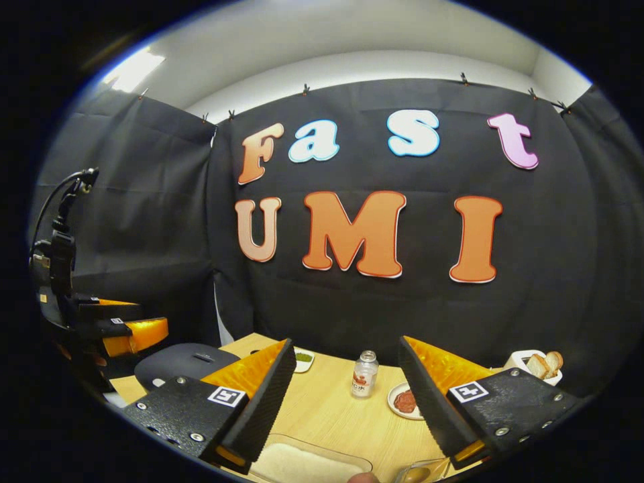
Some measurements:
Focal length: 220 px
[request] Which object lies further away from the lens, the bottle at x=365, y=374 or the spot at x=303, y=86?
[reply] The spot at x=303, y=86
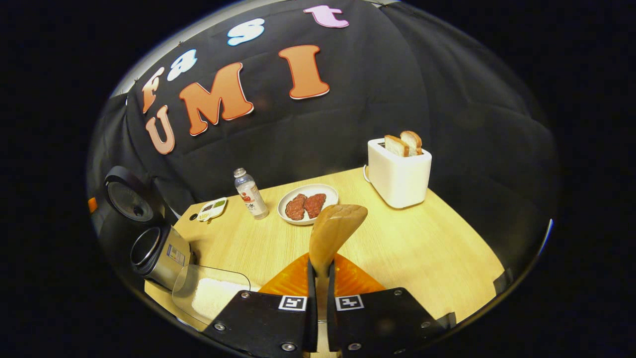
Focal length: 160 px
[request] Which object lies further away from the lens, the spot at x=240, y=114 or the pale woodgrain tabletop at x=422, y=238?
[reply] The spot at x=240, y=114
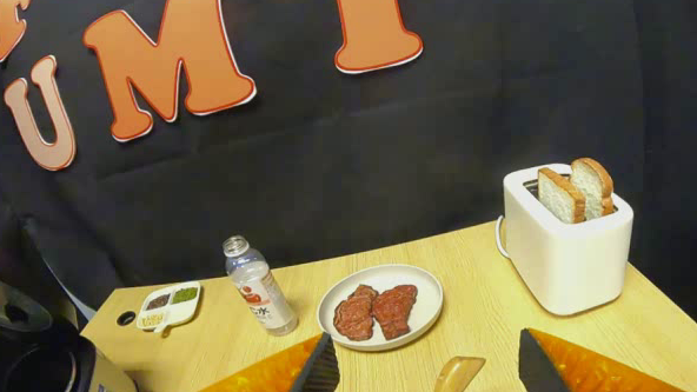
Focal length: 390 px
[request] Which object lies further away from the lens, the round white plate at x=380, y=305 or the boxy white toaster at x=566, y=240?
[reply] The round white plate
